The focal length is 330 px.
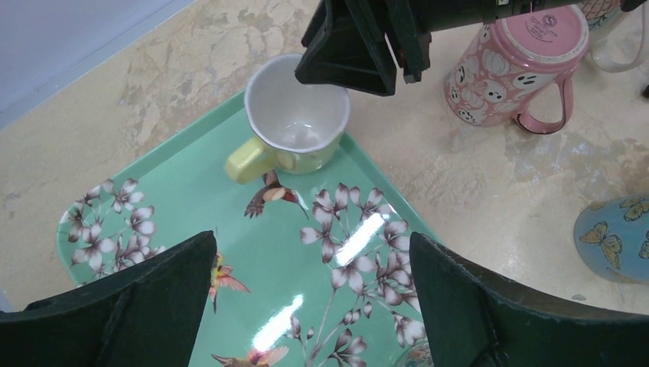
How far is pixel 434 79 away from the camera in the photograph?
15.61 inches

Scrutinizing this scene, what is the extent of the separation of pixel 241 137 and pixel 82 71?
0.215 metres

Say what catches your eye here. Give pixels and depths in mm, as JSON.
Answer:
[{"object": "pink mug", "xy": [505, 69], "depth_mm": 289}, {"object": "blue butterfly mug", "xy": [616, 237], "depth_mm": 298}]

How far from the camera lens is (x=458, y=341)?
95 millimetres

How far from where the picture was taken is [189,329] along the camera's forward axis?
119 millimetres

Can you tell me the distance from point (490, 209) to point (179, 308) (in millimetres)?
336

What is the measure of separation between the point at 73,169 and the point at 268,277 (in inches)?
9.86

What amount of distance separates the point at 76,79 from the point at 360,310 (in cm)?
42.0

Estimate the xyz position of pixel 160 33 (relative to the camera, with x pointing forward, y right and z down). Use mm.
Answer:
(408, -212, -192)

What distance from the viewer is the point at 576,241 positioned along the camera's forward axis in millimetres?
346

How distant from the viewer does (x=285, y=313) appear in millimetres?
324

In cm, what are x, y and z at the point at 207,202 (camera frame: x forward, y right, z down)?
(35.1, -13.1, 1.7)

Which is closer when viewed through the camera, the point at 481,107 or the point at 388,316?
the point at 388,316

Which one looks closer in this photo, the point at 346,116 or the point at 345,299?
the point at 346,116

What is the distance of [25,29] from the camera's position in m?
0.354

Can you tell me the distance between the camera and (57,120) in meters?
0.376

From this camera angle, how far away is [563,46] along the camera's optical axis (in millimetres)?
277

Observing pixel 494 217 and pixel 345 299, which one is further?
pixel 494 217
